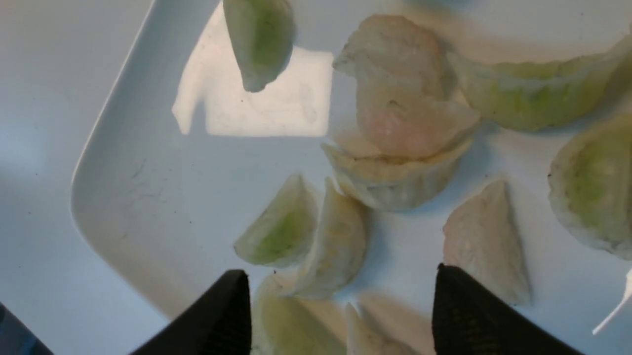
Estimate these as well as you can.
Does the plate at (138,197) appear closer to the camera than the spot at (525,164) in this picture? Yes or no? no
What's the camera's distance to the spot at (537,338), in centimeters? 7.5 cm
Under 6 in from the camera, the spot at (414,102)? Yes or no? no
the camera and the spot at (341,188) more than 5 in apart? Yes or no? yes
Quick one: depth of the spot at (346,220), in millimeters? 191 mm
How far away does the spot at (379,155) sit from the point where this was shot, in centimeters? 18.6 cm
